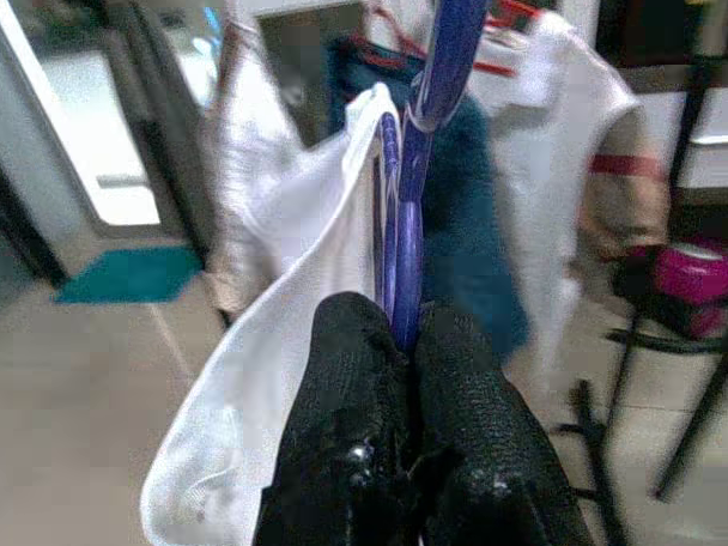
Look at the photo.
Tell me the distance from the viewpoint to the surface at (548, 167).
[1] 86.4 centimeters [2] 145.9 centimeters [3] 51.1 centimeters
[3] 51.1 centimeters
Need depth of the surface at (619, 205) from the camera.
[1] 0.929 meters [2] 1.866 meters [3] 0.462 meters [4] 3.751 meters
[3] 0.462 meters
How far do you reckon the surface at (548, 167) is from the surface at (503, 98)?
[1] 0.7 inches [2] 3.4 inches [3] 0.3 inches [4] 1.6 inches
[2] 3.4 inches
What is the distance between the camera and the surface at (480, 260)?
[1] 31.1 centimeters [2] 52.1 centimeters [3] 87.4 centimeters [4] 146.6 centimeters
[2] 52.1 centimeters
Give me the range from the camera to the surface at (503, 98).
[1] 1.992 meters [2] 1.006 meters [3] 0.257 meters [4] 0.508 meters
[4] 0.508 meters
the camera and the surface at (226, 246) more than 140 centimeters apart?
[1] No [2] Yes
[1] No
